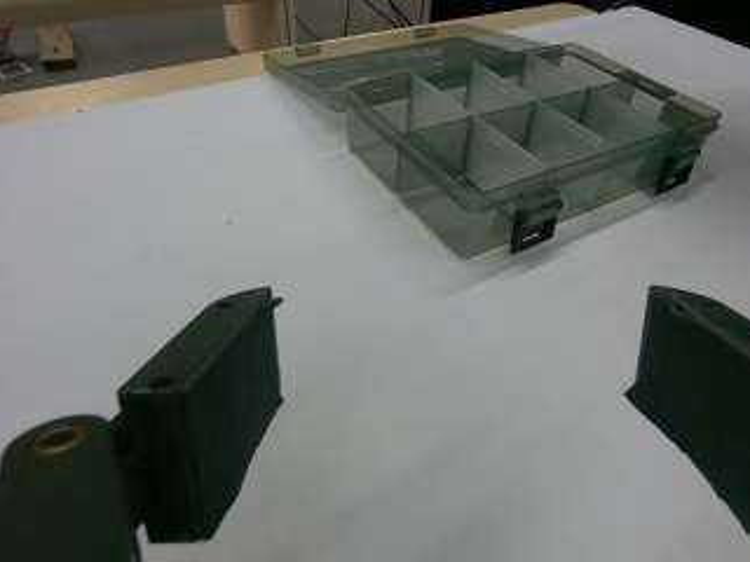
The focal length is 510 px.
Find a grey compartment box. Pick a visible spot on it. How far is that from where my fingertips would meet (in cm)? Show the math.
Where the fingertips would meet: pixel (465, 310), depth ≈ 11.2 cm
Grey compartment box: pixel (514, 122), depth ≈ 30.1 cm
Ahead = object depth - fingertip depth = 30.1 - 11.2 = 18.9 cm
Right of the fingertips ≈ 4.7 cm
Down from the fingertips ≈ -10.0 cm
Straight-line distance = √(ahead² + right² + down²) = √(18.9² + 4.7² + (-10.0)²) = 21.9 cm
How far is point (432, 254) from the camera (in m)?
0.260
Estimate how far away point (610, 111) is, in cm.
31.7
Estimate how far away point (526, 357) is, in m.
0.218
